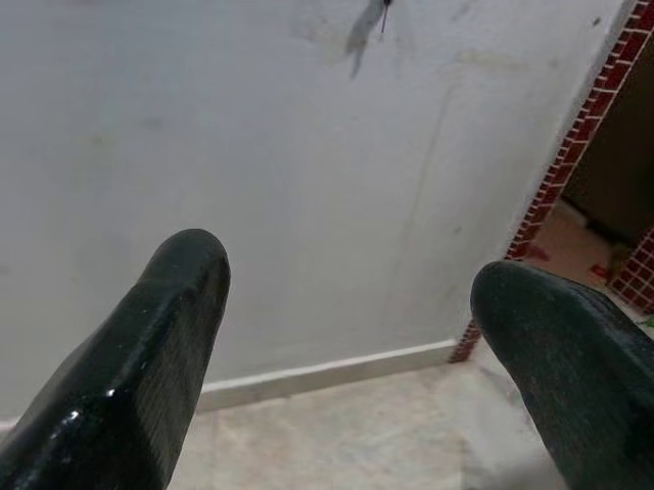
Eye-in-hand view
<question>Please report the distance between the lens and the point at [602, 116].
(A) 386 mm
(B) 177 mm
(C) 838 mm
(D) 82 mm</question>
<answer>(C)</answer>
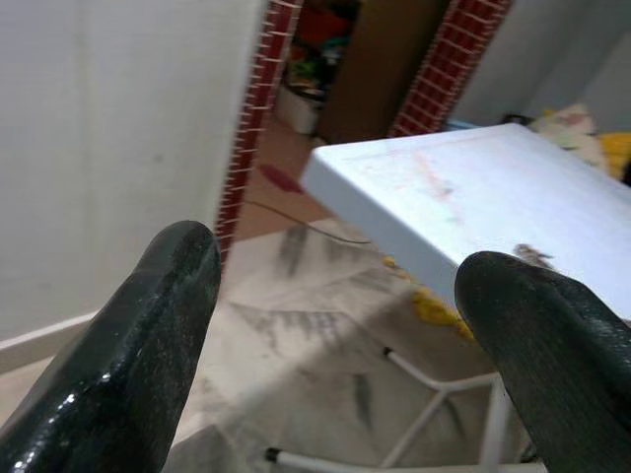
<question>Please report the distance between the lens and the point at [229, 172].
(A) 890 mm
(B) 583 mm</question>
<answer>(A)</answer>
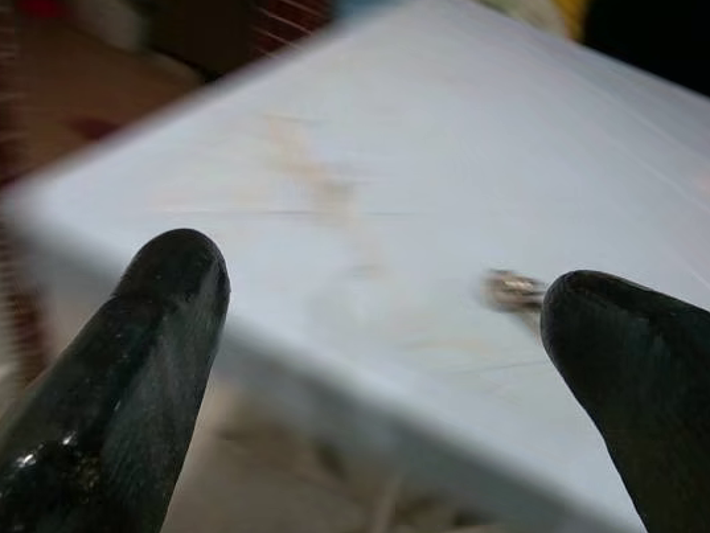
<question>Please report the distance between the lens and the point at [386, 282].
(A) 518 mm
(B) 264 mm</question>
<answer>(B)</answer>
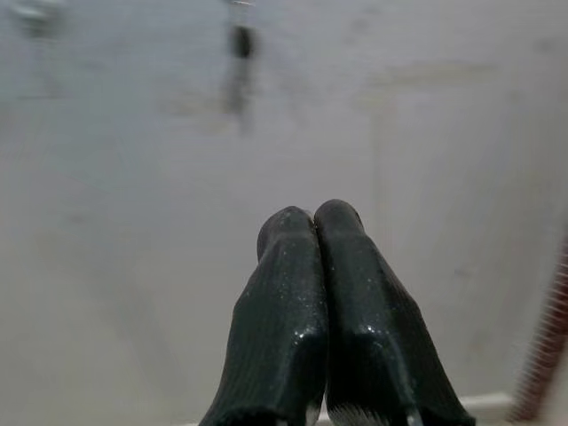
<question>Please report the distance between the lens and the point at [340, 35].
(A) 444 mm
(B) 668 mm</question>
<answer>(A)</answer>
